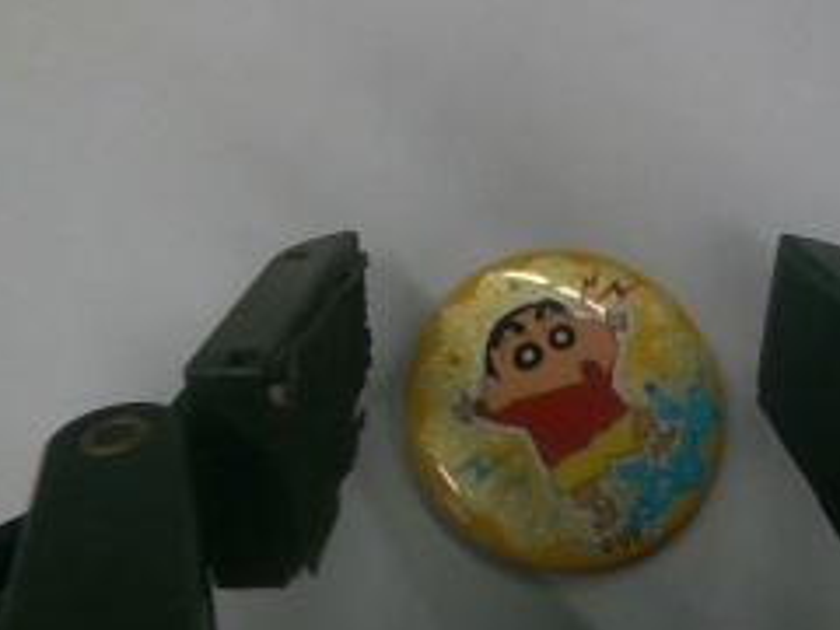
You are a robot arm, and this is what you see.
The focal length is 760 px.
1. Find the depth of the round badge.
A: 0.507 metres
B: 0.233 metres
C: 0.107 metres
C
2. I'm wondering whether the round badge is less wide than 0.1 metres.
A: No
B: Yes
B
